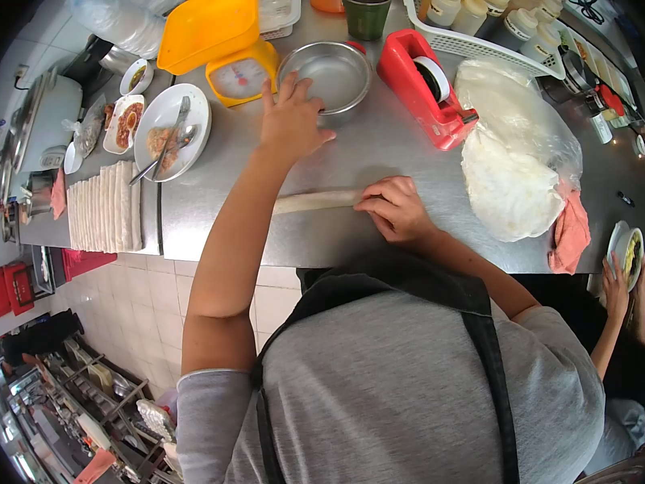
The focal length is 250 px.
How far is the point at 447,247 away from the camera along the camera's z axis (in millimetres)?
345

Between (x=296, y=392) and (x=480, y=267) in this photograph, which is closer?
(x=296, y=392)

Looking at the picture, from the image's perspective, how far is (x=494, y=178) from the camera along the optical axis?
1.169ft

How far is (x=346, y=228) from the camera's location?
698 millimetres

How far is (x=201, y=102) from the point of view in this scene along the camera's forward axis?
0.39 m

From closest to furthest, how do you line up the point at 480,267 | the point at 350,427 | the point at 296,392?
the point at 350,427 < the point at 296,392 < the point at 480,267

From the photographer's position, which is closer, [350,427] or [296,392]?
[350,427]

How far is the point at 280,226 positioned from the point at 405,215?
0.21 meters

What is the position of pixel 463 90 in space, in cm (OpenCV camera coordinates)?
(24.1, -26.7, 32.0)

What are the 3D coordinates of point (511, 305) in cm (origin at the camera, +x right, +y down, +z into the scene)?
(27.2, 8.9, 27.4)

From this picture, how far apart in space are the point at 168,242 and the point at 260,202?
0.33 metres

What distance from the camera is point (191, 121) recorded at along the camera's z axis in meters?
0.41

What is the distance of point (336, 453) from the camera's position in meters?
0.12

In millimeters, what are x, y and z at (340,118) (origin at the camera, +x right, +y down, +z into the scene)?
(32, -227, 416)

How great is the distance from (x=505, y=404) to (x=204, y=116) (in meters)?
0.59

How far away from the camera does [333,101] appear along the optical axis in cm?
37.2

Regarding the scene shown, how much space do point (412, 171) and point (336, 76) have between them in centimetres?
21.3

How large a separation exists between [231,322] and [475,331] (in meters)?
0.24

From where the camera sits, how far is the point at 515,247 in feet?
1.22

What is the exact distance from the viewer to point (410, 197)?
33.2cm

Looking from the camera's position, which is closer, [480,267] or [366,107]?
[480,267]

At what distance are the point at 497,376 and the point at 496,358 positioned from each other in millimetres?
18

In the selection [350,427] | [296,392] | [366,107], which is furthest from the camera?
[366,107]
